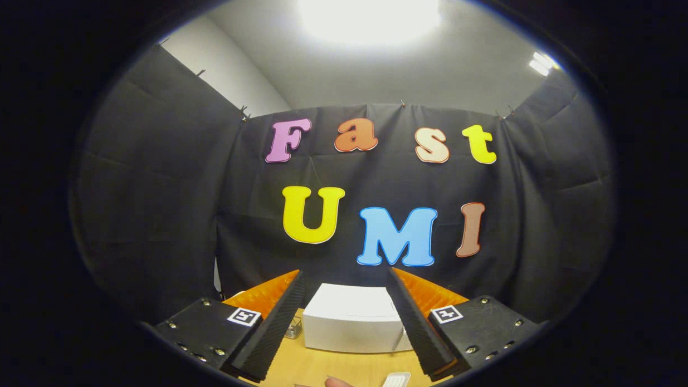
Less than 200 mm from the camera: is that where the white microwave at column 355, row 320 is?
no
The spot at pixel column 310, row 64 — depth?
Around 1571 mm.
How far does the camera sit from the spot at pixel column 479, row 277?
It's about 623 mm away.
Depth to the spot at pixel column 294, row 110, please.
It's 1027 mm away.
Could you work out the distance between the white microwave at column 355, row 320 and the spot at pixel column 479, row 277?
Just about 683 mm.
